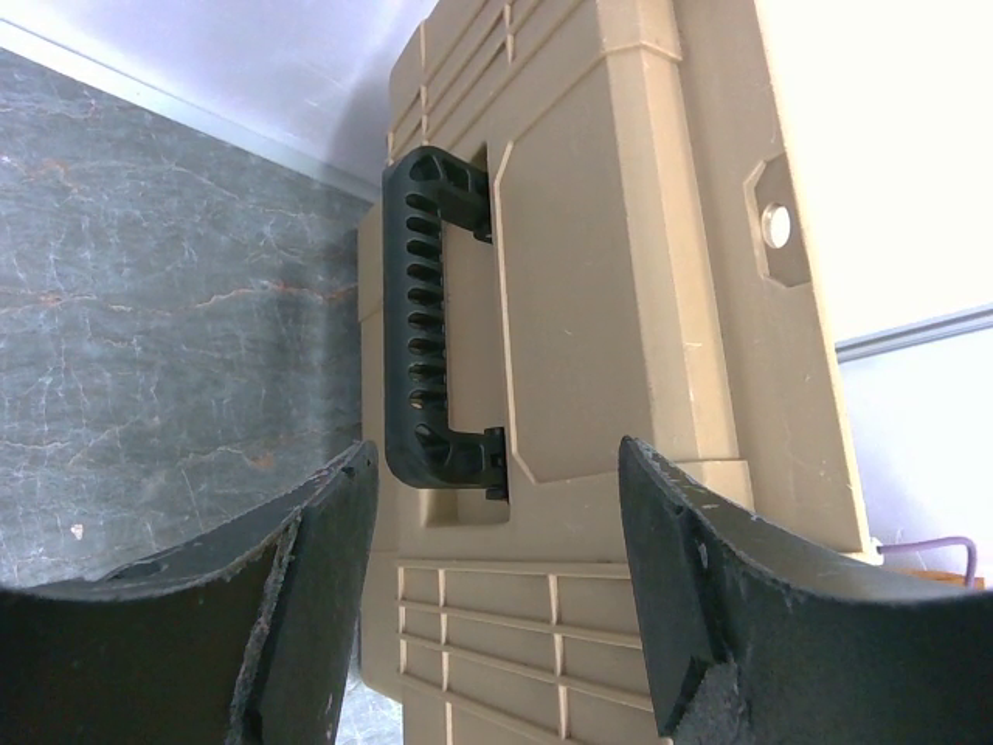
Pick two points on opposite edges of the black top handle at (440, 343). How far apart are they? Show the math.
Actual size ≈ 13.8 cm
Edge pixels: (433, 147), (446, 487)
Apparent size = √((446 - 433)² + (487 - 147)²) = 340 px
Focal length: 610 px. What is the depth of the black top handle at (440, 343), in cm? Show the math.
Distance = focal length · actual size / apparent size = 610 · 13.8 / 340 = 24.8 cm
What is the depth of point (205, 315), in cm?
47.5
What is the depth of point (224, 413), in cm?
46.6
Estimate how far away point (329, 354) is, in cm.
53.4
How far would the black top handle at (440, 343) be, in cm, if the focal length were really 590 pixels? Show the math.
Distance = focal length · actual size / apparent size = 590 · 13.8 / 340 = 23.9 cm
